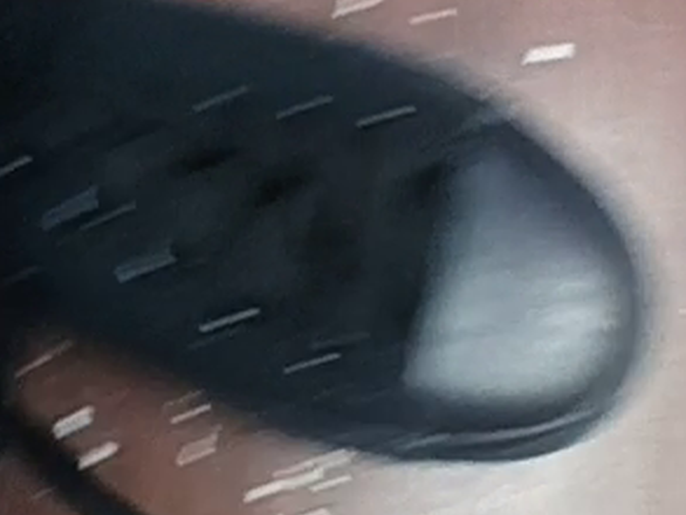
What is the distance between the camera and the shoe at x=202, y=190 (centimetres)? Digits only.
14.0
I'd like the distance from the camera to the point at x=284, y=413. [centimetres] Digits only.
15.2
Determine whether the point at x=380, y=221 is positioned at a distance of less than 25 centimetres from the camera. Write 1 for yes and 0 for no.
1
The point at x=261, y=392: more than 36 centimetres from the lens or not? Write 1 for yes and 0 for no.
0
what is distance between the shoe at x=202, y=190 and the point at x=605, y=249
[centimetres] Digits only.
8.2
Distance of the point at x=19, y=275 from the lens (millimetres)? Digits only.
142
